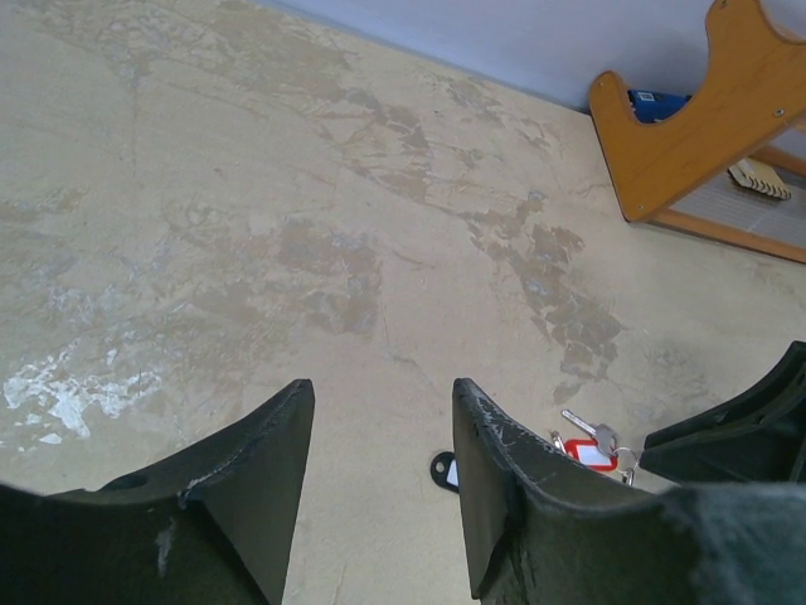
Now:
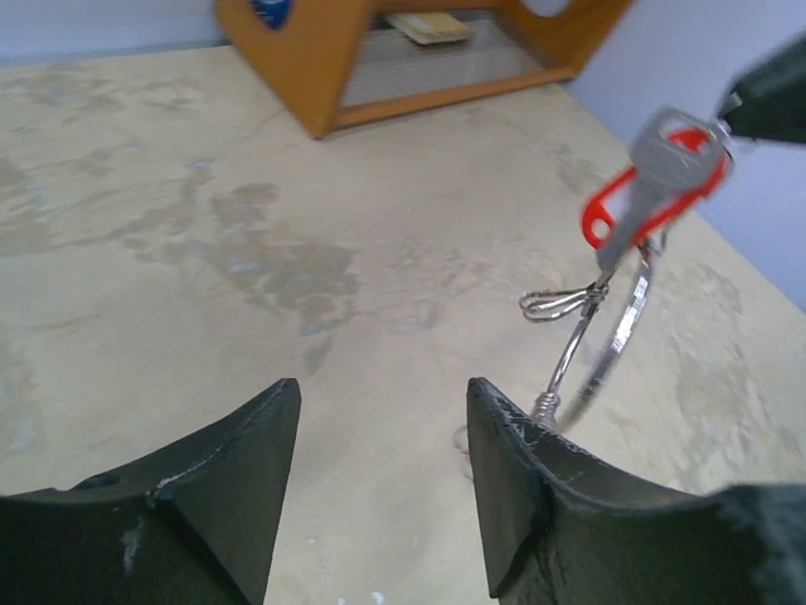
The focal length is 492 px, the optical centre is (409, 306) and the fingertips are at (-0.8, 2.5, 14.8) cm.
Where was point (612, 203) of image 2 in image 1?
out of view
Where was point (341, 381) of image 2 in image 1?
[575, 424]
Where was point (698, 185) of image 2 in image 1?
out of view
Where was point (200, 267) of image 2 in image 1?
[510, 273]
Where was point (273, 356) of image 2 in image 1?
[534, 372]
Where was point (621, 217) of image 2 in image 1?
out of view
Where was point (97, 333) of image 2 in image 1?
[429, 280]
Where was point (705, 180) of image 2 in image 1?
out of view
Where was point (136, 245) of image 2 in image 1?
[475, 231]
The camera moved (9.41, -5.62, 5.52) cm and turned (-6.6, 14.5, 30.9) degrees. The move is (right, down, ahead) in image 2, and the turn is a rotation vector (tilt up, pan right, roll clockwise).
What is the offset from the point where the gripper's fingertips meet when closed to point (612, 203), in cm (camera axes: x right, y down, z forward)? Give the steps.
In image 1: out of view, so can't triangulate
Estimated depth ≈ 16.9 cm
Right of the camera = (x − centre x) × depth ÷ focal length = (612 − 409) × 16.9 ÷ 492 = 7.0 cm
Down from the camera = (y − centre y) × depth ÷ focal length = (203 − 306) × 16.9 ÷ 492 = -3.5 cm
Offset = (right, down, depth) − fingertips = (7.0, -3.5, 16.9) − (-0.8, 2.5, 14.8) = (7.8, -6.0, 2.1) cm
Between the fingers? no
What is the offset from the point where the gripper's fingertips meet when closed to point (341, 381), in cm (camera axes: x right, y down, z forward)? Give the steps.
In image 1: (575, 424)
Lens distortion: small
Corrected for the turn = (575, 424) rotated by (6.6, -14.5, -30.9) degrees = (468, 300)
Disparity in x = 468 − 341 = 127 px
Pixels from centre = 468 − 409 = 59 px
Depth = (focal length × move right − pixels from centre × move ahead) ÷ disparity = (492 × 9.41 − 59 × 5.52) ÷ 127 = (4629.72 − 325.68) ÷ 127 = 4304.04 ÷ 127 = 33.9 cm
Right of the camera = (x − centre x) × depth ÷ focal length = (341 − 409) × 33.9 ÷ 492 = -4.7 cm
Down from the camera = (y − centre y) × depth ÷ focal length = (381 − 306) × 33.9 ÷ 492 = 5.2 cm
Offset = (right, down, depth) − fingertips = (-4.7, 5.2, 33.9) − (-0.8, 2.5, 14.8) = (-3.9, 2.7, 19.1) cm
Between the fingers? no
